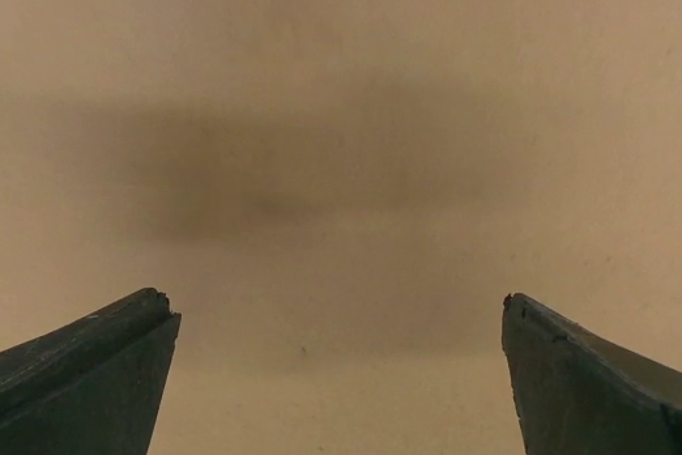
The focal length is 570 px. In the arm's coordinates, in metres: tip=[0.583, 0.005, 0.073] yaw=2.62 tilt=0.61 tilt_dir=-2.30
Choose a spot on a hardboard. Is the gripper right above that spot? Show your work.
Hardboard: pixel (342, 126)
Going straight down, the gripper lands at: (319, 245)
Gap right in the image ≈ 0.008 m
Gap up in the image ≈ 0.042 m
Image right, in the arm's axes = (cos(yaw), sin(yaw)) = (cos(2.62), sin(2.62)) = (-0.867, 0.498)
Image up, in the arm's axes = (-sin(yaw), cos(yaw)) = (-0.498, -0.867)
Move = gap right × image right + gap up × image up = 0.008 × (-0.867, 0.498) + 0.042 × (-0.498, -0.867) = (-0.028, -0.032) m
New position = tip + move = (0.583, 0.005) + (-0.028, -0.032) = (0.555, -0.027) m
Distance to move = √((-0.028)² + (-0.032)²) = 0.043 m
Lined up (within 0.02 m)? 0.043 ≥ 0.02, so no
